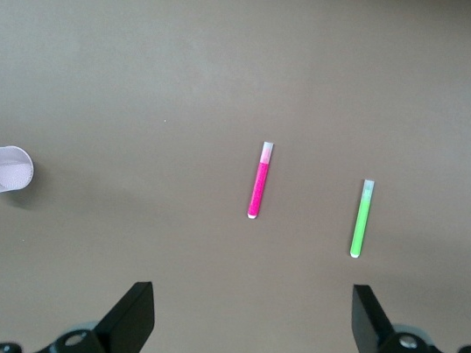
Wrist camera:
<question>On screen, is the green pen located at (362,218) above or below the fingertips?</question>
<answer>Above.</answer>
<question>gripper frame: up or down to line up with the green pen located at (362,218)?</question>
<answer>Down.</answer>
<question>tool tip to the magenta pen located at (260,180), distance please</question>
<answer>16.4 in.</answer>
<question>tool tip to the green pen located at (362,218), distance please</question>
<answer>16.7 in.</answer>
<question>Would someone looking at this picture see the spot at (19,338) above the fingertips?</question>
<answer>No.</answer>
